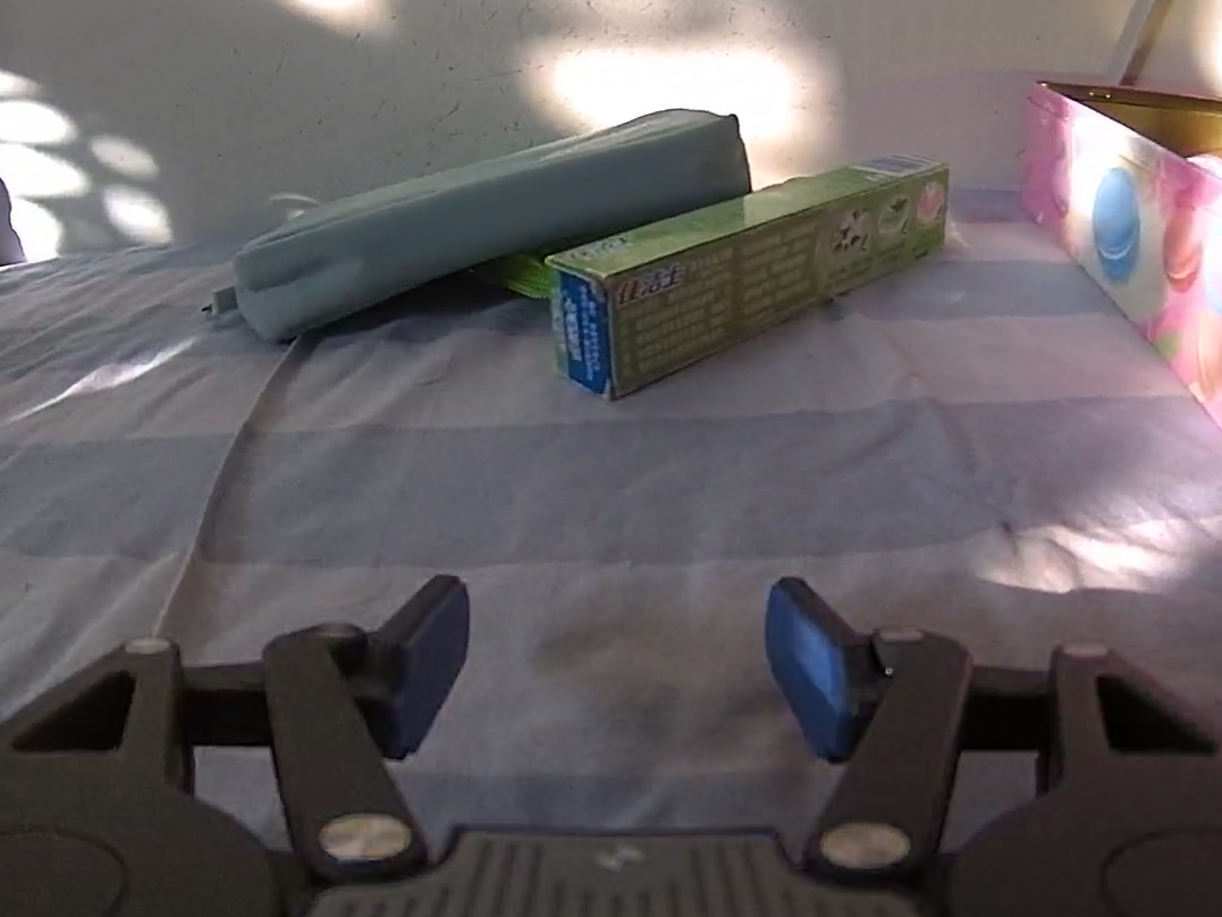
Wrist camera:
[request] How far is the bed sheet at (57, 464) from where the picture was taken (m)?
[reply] Approx. 0.252 m
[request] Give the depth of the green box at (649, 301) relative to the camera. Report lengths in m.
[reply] Approx. 0.254 m
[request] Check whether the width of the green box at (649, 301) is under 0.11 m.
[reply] Yes
